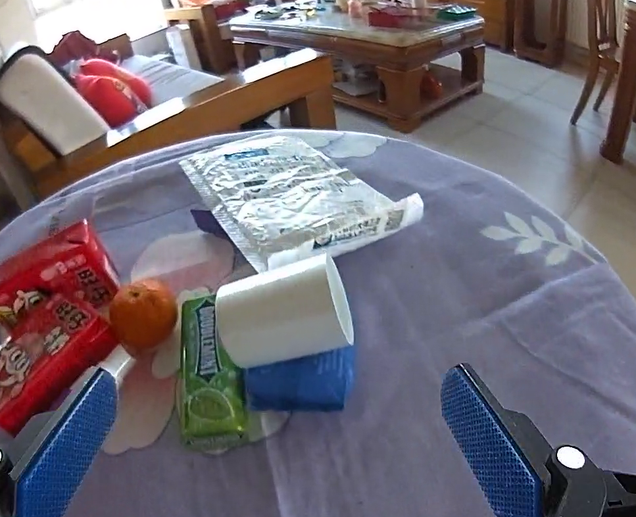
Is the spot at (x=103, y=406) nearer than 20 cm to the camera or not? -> Yes
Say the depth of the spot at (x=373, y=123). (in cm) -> 188.9 cm
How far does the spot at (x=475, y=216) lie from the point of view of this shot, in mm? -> 249 mm
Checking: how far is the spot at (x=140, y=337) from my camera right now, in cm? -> 19.6 cm
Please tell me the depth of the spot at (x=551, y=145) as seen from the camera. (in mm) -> 1646 mm
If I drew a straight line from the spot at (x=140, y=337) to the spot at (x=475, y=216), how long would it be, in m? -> 0.214 m
